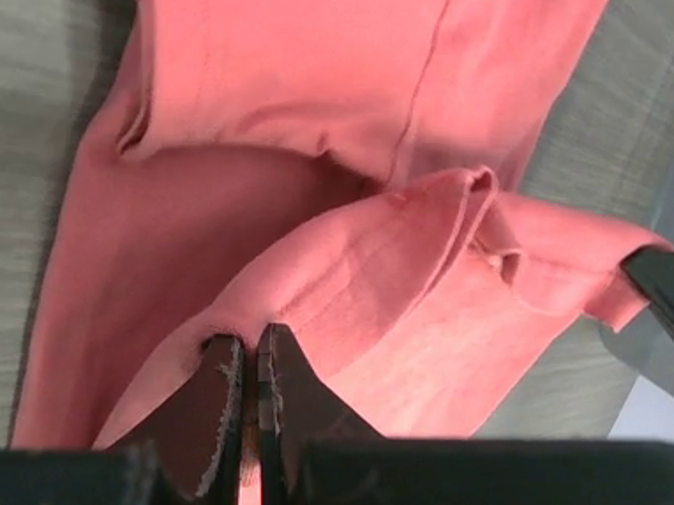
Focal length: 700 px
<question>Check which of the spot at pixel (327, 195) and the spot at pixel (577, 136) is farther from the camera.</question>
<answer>The spot at pixel (577, 136)</answer>
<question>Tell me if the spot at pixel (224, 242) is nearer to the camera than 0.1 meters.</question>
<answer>No</answer>
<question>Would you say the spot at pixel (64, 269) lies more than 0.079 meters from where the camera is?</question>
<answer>Yes</answer>
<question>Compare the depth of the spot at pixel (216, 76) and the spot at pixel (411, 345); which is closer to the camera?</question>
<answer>The spot at pixel (216, 76)</answer>
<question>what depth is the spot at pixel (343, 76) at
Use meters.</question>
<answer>Approximately 0.231 meters</answer>
